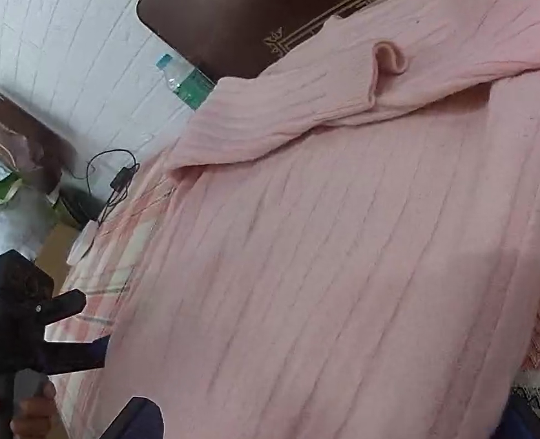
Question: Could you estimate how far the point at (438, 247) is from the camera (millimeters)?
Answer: 134mm

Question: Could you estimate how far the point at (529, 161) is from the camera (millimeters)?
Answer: 111mm

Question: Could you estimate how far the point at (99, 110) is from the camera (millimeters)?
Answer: 953mm

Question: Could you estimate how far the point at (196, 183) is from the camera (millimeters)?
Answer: 401mm

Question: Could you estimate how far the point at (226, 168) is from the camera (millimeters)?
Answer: 370mm

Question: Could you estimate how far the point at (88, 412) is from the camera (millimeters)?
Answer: 376mm

